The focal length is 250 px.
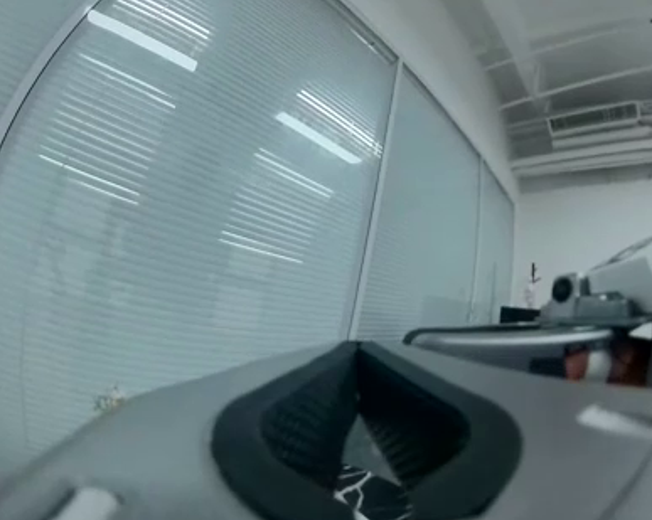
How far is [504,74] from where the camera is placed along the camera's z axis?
1809mm

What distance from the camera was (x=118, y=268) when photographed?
1.722 ft

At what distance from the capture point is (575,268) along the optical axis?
76.75 inches

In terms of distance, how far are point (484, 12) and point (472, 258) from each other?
2.166 metres

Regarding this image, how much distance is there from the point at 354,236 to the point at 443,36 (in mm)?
1819

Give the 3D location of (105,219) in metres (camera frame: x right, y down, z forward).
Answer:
(-0.522, -0.077, 0.492)

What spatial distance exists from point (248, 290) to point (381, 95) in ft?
3.363

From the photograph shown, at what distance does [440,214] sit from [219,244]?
116.6 cm

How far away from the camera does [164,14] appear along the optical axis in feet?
1.505

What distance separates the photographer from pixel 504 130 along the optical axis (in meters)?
2.139

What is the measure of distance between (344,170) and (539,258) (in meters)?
2.595

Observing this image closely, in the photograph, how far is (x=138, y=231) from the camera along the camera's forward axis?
21.52 inches

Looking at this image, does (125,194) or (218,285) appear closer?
(125,194)

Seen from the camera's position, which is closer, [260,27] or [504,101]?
[260,27]

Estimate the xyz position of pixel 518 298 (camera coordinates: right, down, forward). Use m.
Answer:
(1.996, 0.469, 2.272)

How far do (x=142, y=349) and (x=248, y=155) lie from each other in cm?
60.4

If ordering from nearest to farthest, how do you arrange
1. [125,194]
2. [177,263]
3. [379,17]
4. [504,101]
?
[125,194]
[177,263]
[379,17]
[504,101]

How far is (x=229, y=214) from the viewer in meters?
0.686

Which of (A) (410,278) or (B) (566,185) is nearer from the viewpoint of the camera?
(A) (410,278)

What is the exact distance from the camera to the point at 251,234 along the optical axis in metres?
0.731

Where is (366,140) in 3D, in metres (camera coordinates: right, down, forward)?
(0.167, -0.497, 0.966)

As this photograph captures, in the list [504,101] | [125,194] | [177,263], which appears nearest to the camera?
[125,194]

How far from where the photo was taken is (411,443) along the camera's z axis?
76 mm
